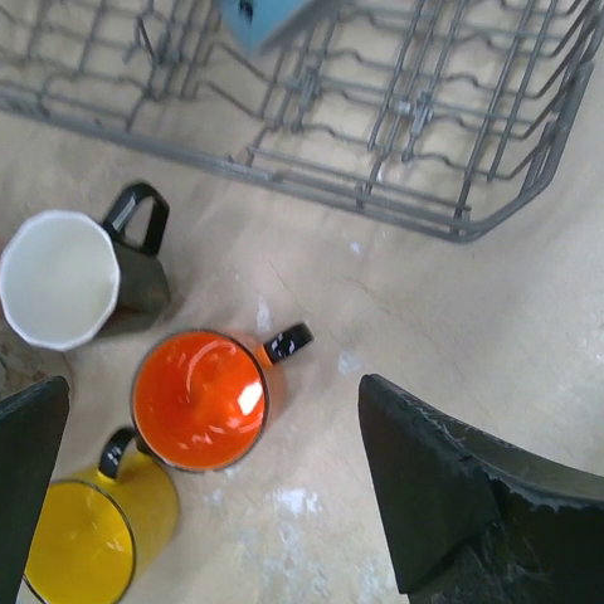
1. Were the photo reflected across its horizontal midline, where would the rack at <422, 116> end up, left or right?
Right
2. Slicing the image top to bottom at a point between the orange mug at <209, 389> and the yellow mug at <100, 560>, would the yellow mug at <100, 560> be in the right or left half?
Left
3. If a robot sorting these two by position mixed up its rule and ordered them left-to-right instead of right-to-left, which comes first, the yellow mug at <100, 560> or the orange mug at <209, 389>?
The yellow mug
